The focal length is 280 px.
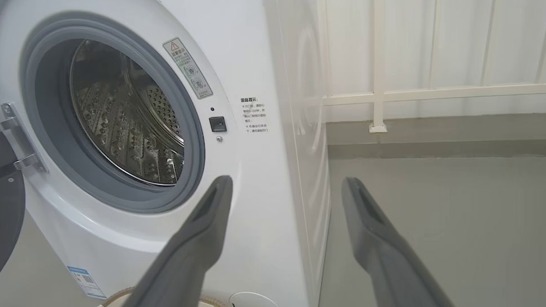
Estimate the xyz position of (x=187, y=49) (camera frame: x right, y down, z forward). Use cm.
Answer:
(-10.4, -12.7, 33.3)

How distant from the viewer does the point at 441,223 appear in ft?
2.483

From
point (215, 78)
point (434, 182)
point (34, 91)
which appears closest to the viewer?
point (215, 78)

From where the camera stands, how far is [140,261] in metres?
0.544

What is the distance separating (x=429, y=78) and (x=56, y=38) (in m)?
1.107

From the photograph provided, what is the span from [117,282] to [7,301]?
0.419 metres

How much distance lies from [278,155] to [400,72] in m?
0.896

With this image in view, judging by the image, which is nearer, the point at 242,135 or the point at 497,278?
the point at 242,135

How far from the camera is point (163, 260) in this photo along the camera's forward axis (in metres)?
0.069

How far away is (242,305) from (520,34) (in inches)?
46.01

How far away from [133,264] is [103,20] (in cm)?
44.7

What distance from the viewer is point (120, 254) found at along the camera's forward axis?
0.553 m

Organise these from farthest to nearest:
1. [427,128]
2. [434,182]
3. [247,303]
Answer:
[427,128], [434,182], [247,303]

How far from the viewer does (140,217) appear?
0.514m

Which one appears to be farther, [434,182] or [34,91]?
[434,182]

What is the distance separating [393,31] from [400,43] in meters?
0.052

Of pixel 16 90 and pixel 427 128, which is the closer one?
pixel 16 90

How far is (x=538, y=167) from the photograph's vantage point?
0.885 metres

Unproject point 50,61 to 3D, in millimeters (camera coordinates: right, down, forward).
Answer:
(-348, -142, 421)

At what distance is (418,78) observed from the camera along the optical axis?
103.2cm

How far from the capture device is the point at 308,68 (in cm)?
48.6

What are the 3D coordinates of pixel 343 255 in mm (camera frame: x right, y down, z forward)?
(173, 251, 695)

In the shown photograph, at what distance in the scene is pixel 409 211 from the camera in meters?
0.817
